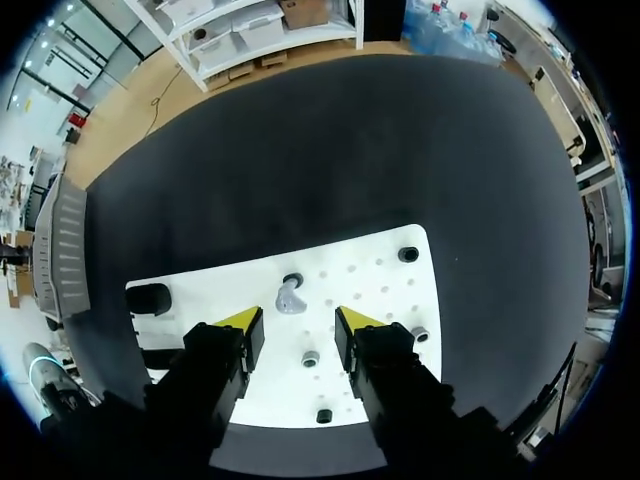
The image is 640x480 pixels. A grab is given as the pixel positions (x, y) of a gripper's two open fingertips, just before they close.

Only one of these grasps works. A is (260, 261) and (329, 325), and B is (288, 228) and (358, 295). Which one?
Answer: A

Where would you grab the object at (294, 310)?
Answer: [[268, 297], [320, 284]]

